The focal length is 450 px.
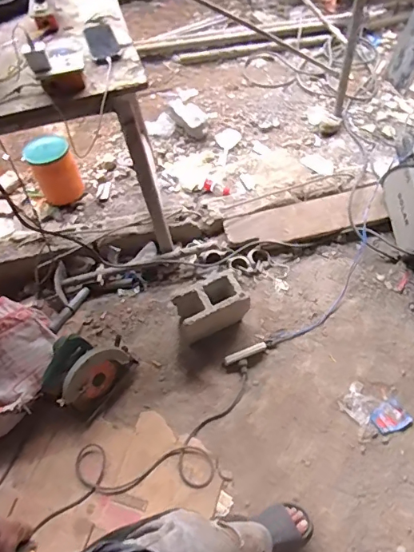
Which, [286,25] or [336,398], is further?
[286,25]

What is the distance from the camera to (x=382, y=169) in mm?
1870

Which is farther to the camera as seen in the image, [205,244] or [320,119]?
[320,119]

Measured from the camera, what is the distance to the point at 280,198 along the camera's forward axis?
1842 millimetres

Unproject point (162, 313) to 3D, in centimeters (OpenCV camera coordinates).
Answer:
(-16.2, 13.7, 172.6)

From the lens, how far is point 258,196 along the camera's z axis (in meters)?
1.85

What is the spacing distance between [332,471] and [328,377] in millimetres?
284

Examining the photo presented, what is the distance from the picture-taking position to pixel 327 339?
62.43 inches

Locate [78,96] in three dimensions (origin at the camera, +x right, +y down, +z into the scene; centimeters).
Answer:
(-32.1, -45.3, 114.3)

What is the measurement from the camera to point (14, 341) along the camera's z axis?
1.51 m

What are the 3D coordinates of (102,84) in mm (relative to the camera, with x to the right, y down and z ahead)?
(-264, -490, 1151)

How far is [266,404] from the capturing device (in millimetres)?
1484

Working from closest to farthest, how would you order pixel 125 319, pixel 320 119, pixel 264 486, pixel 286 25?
pixel 264 486
pixel 125 319
pixel 320 119
pixel 286 25

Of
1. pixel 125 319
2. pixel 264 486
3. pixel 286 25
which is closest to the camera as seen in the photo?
pixel 264 486

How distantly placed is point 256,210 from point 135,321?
25.48 inches

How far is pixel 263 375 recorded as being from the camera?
153.1cm

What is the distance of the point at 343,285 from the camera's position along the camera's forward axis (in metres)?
1.69

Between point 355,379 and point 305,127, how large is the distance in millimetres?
1272

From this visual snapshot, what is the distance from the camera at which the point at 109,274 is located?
177.3 cm

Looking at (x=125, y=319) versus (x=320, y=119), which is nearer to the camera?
(x=125, y=319)

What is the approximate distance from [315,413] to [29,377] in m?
0.89

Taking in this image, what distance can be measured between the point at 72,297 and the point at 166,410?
560 mm

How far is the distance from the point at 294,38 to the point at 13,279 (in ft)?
6.43
